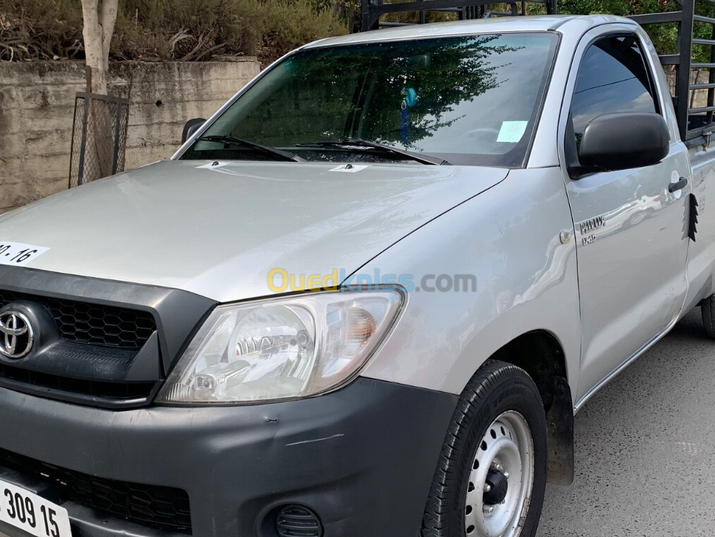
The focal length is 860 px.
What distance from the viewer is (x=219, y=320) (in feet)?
7.06

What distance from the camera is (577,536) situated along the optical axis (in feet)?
10.6

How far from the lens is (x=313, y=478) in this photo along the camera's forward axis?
2.07 meters

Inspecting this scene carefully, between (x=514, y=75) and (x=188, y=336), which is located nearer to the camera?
(x=188, y=336)

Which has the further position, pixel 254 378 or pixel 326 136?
pixel 326 136

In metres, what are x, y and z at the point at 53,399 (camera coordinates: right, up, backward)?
(-0.81, -0.35, -2.30)

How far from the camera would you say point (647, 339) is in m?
3.89

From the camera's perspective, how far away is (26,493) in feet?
7.84

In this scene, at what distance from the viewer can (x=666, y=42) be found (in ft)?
44.1

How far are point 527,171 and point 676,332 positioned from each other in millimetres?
3457

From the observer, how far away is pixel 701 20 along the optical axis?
15.8ft

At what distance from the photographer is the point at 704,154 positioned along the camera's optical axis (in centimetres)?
454

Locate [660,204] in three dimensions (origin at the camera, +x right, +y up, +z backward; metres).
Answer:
(1.34, 0.28, -3.77)

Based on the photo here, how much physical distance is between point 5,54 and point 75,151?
1082 millimetres

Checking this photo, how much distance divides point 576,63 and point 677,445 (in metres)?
1.90

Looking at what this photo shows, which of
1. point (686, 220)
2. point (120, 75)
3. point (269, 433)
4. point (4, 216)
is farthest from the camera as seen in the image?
point (120, 75)

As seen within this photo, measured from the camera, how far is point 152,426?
212cm

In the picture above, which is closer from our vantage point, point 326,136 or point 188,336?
point 188,336

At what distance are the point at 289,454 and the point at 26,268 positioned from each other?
99 centimetres

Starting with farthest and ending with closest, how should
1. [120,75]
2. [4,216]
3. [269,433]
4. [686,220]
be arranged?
1. [120,75]
2. [686,220]
3. [4,216]
4. [269,433]

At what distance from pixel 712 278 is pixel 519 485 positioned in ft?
8.06

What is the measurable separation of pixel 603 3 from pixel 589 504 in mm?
11070

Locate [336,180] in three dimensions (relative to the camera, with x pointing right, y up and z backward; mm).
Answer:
(-73, 299, -2952)
